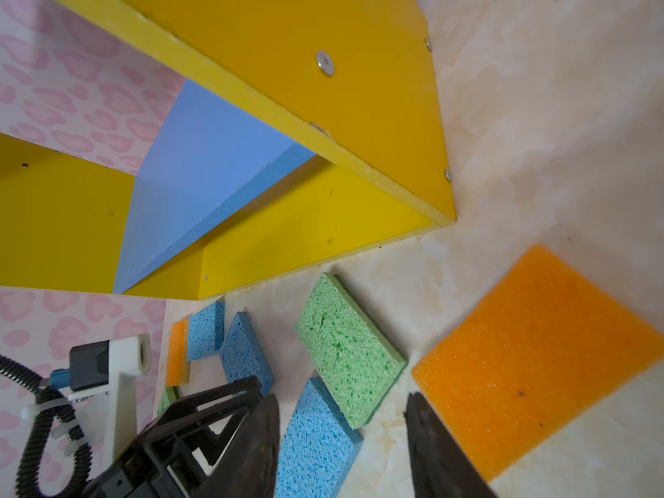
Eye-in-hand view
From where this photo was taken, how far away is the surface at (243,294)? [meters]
Approximately 0.439 m.
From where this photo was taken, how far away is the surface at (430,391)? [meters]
Approximately 0.184 m.
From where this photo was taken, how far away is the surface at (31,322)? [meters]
Approximately 0.634 m.
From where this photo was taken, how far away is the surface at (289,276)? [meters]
Approximately 0.361 m.
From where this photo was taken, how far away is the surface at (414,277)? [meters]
Approximately 0.230 m.
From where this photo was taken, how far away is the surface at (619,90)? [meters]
Approximately 0.155 m.
